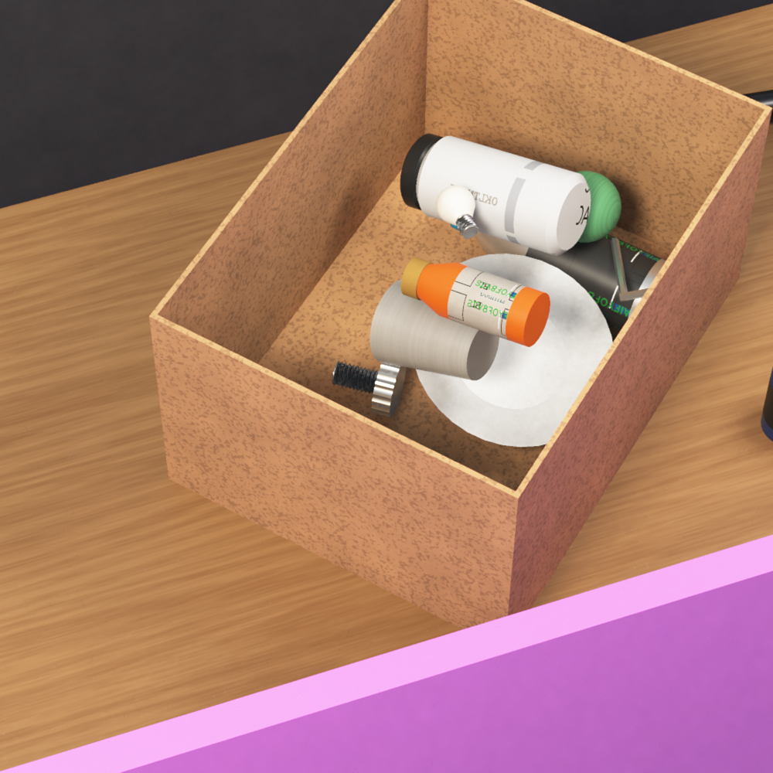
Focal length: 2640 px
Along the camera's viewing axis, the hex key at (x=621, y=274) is 2.08m out.
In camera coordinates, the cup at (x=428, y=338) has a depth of 1.99m.
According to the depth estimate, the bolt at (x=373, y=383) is 2.08m from the camera.
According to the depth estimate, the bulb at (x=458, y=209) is 2.02m from the camera.
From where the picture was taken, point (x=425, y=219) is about 2.21m away.
